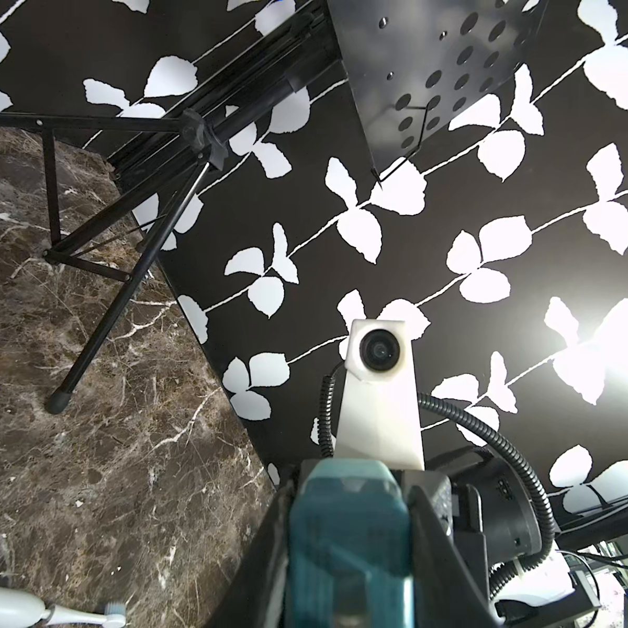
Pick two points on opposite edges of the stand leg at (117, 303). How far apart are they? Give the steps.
Actual size ≈ 30.9 cm
Edge pixels: (51, 413), (205, 160)
Size in pixels = √((205 - 51)² + (413 - 160)²) = 296 px
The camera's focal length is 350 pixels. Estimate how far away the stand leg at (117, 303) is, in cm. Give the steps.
Depth = focal length × actual size / size in pixels = 350 × 30.9 / 296 = 36.5 cm
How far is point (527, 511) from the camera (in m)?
0.21
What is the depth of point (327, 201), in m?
0.69
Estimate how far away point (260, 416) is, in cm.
76.3
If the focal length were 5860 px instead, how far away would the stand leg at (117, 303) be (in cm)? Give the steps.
Depth = focal length × actual size / size in pixels = 5860 × 30.9 / 296 = 611.7 cm
